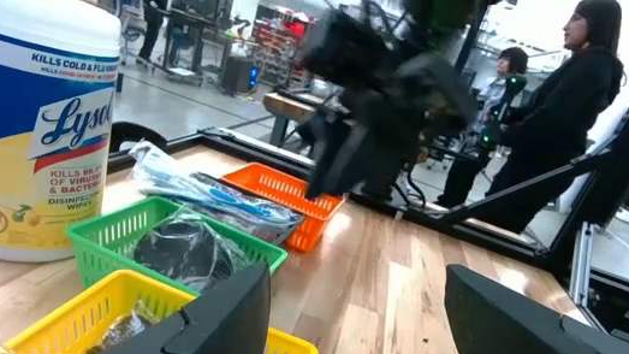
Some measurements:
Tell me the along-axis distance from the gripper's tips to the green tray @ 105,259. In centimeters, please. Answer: 16.8
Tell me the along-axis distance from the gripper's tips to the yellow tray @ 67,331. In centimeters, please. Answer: 10.2
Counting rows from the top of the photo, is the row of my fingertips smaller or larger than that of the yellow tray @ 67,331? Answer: smaller
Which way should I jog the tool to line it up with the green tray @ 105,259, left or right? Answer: left
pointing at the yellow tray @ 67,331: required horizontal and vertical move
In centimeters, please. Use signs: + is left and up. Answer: 16.9, -8.9
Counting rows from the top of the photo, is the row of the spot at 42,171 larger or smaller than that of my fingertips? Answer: smaller
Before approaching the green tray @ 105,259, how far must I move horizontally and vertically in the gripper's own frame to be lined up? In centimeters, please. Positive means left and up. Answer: 17.8, -7.2
